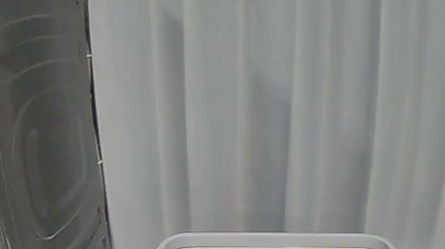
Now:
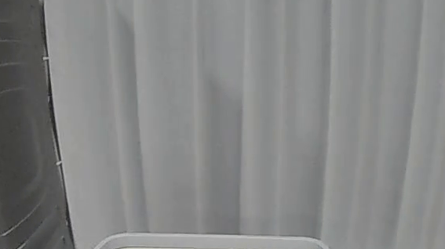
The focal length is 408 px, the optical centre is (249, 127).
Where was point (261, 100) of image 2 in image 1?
[309, 99]
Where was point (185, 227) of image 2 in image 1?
[225, 227]
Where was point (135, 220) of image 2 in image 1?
[176, 220]
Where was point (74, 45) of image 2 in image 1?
[118, 42]
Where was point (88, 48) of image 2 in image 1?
[131, 46]
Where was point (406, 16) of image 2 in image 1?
out of view
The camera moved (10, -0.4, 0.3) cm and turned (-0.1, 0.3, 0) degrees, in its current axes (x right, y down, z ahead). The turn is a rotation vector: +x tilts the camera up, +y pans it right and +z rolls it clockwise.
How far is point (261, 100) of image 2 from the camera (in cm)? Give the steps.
In image 1: (309, 99)
Lens distortion: small
Without the rotation = (309, 99) rotated by (0.1, -0.3, 0) degrees = (307, 98)
Disparity in x = 307 - 261 = 46 px
Pixels from centre = 307 - 249 = 58 px
Depth = (focal length · move right - pixels from centre · move ahead) / disparity = (408 · 10 - 58 · 0.3) / 46 = (4080 - 17.4) / 46 = 4062.6 / 46 = 88.3 cm
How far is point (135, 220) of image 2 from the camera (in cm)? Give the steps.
In image 1: (176, 220)
Lens distortion: small
Without the rotation = (176, 220) rotated by (0.1, -0.3, 0) degrees = (174, 219)
Disparity in x = 174 - 135 = 39 px
Pixels from centre = 174 - 249 = -75 px
Depth = (focal length · move right - pixels from centre · move ahead) / disparity = (408 · 10 - (-75) · 0.3) / 39 = (4080 - (-22.5)) / 39 = 4102.5 / 39 = 105.2 cm
